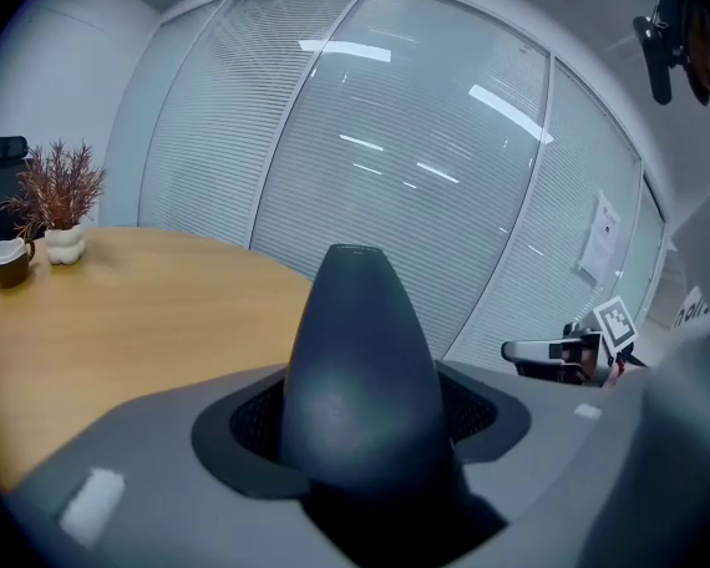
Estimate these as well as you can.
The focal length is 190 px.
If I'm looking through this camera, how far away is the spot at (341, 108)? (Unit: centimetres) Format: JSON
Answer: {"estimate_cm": 58.1}
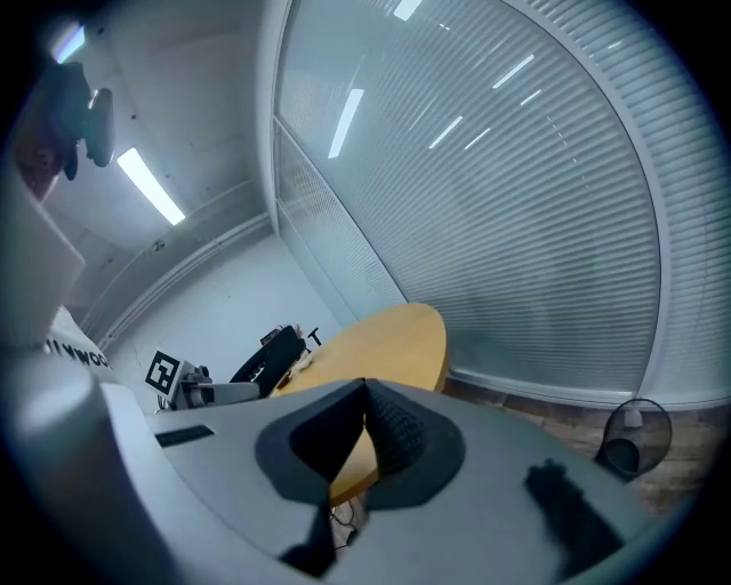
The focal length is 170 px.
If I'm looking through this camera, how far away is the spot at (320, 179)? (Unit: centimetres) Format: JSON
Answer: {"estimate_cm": 96.3}
